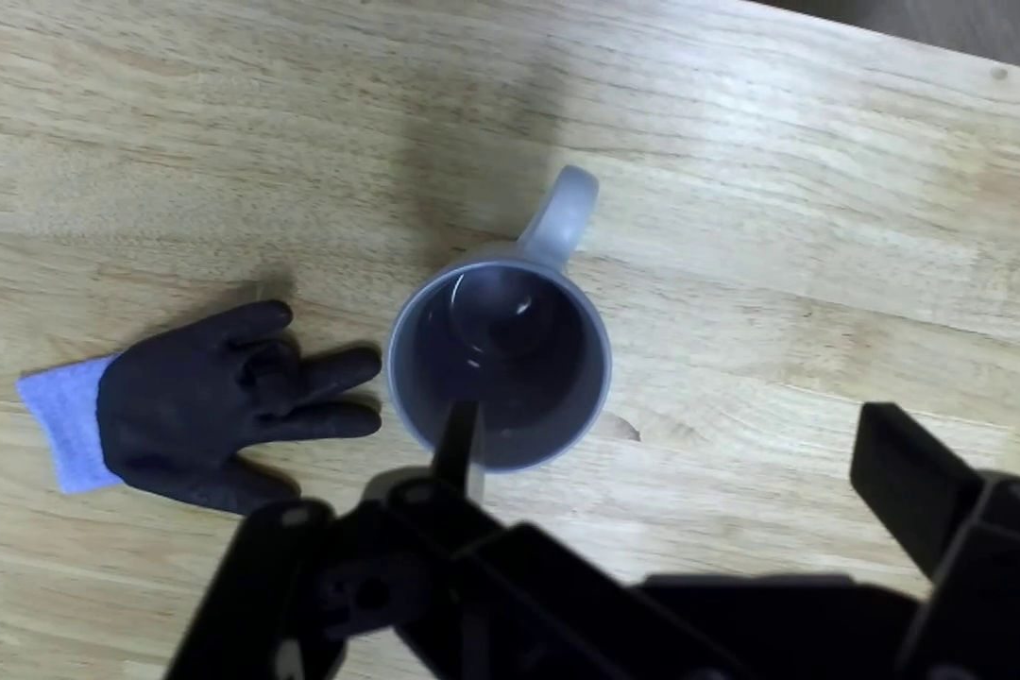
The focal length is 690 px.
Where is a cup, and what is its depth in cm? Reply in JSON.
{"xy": [499, 343], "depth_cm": 37.9}
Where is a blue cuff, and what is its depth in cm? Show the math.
Pixel: (59, 393)
Opposite edges: (64, 367), (93, 489)
Apparent size = sqrt((93 - 64)**2 + (489 - 367)**2) = 125 px
Real size ~ 7.2 cm
Depth = focal length * real size / apparent size = 690 * 7.2 / 125 = 39.7 cm
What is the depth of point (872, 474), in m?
0.153
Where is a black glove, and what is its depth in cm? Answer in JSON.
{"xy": [210, 390], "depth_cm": 36.9}
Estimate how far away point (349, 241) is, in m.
0.370
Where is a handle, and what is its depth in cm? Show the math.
Pixel: (558, 225)
Opposite edges: (541, 205), (583, 230)
Apparent size = sqrt((583 - 541)**2 + (230 - 205)**2) = 49 px
Real size ~ 1.9 cm
Depth = focal length * real size / apparent size = 690 * 1.9 / 49 = 26.8 cm
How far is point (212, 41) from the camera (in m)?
0.342
